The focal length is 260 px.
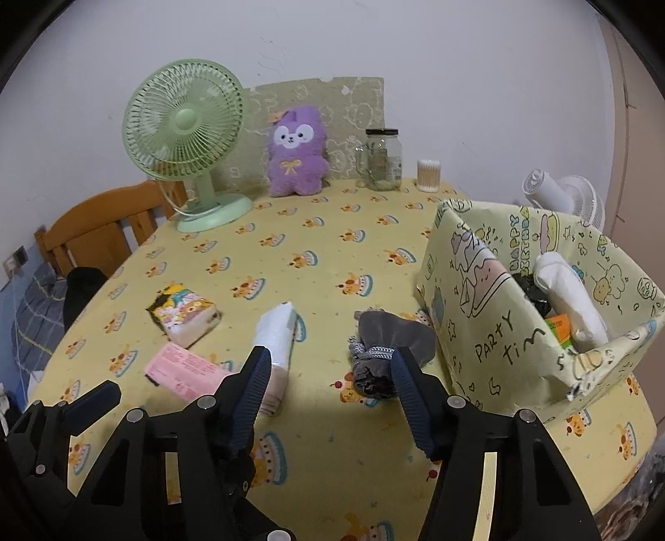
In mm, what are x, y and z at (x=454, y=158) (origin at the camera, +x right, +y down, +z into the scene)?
(346, -357, 589)

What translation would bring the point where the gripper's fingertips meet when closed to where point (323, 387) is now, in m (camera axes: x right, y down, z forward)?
(-0.006, 0.035, 0.045)

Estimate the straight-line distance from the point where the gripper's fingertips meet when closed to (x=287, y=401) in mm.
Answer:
66

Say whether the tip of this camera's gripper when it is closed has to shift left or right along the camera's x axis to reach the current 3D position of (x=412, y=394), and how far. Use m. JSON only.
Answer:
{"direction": "right", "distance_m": 0.028}

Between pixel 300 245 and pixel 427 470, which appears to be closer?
pixel 427 470

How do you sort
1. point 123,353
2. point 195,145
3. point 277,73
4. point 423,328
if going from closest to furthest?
1. point 423,328
2. point 123,353
3. point 195,145
4. point 277,73

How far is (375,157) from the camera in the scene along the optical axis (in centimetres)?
49.5

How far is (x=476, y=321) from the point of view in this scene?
0.396ft

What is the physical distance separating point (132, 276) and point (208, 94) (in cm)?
32.0

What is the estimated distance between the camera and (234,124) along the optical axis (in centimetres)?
35.8

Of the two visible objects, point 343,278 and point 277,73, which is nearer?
point 343,278

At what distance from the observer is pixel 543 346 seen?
6.9 centimetres

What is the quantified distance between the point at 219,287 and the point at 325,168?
0.379 metres

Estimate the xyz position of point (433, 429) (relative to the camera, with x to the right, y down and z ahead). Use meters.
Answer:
(0.030, 0.042, 0.063)

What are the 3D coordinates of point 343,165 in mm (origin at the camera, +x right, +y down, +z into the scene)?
(33, -315, 612)

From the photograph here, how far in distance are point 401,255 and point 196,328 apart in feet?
0.806

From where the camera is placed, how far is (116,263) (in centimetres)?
70.3

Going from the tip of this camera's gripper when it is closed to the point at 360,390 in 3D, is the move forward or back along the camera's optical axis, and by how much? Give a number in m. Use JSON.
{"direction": "forward", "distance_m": 0.040}

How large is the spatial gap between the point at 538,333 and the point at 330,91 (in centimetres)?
65.4

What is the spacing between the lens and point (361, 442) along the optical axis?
0.454 ft

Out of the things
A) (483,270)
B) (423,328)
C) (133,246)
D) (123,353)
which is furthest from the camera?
(133,246)

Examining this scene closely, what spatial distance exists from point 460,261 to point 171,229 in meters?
0.547

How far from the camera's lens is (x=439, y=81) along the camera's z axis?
461 mm

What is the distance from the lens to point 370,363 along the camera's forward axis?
148mm

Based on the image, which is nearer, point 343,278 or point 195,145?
point 343,278

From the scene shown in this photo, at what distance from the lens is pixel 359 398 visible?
0.165m

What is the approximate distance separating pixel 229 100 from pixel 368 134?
29.5cm
